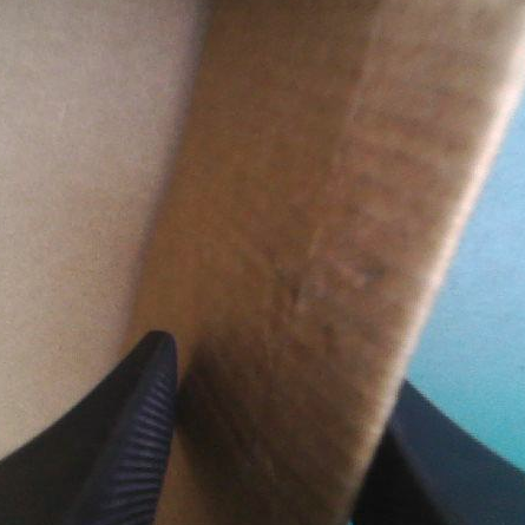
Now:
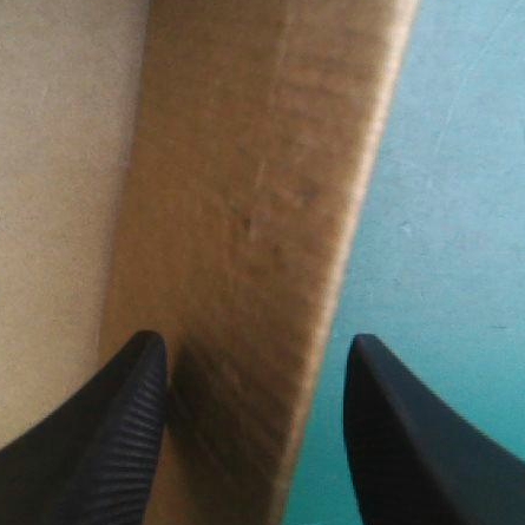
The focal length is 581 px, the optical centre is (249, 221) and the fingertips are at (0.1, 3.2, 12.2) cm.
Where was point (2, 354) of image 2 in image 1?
[3, 390]
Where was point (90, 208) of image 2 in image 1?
[103, 240]
